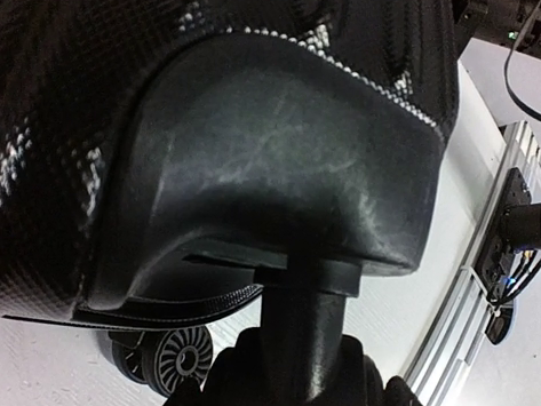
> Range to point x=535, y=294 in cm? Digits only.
52.2
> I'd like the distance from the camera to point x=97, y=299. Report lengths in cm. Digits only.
5.9
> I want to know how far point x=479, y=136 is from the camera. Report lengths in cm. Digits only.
48.6
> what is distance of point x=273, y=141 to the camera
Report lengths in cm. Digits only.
6.1
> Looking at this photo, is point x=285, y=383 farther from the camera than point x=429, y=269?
No
